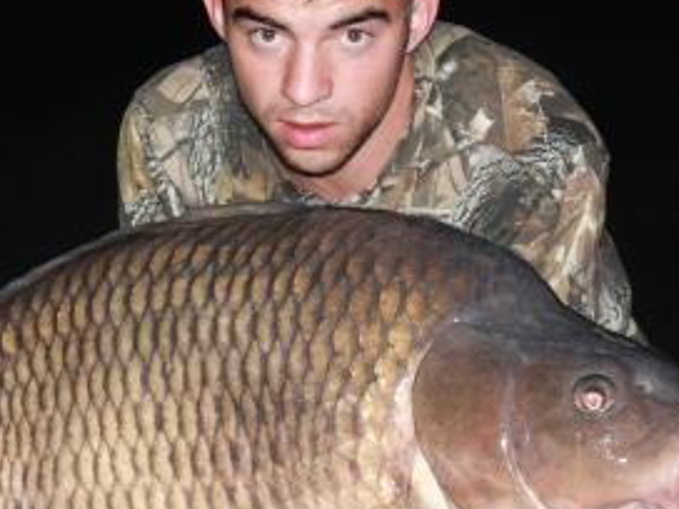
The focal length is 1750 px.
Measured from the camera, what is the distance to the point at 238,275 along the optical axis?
2.33 metres

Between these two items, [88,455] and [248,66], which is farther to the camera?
[248,66]

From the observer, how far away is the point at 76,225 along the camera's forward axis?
651 centimetres

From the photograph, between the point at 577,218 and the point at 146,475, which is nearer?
the point at 146,475

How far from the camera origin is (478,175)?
2996 millimetres

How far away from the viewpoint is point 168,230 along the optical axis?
244 centimetres

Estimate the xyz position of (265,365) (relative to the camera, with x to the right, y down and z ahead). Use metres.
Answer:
(-0.10, 0.14, 2.28)

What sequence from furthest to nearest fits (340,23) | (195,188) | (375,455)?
(195,188) > (340,23) > (375,455)

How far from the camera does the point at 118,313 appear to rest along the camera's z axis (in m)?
2.36

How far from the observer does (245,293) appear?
231 centimetres

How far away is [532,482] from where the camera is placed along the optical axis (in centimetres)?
219

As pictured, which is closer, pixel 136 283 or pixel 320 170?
pixel 136 283

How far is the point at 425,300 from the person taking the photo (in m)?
2.27

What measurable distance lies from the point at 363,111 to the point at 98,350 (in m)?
0.66

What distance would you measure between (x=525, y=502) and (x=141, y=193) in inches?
51.1

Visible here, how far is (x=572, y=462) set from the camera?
2.16m

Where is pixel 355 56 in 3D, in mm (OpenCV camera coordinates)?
(24, -308, 2755)

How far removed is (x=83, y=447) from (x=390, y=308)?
1.50 ft

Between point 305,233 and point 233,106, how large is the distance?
890 mm

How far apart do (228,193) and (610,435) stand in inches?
46.6

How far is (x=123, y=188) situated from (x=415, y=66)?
0.60m

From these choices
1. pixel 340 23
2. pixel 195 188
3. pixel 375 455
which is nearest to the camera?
pixel 375 455

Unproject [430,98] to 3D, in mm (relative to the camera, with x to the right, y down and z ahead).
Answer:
(156, -269, 3071)
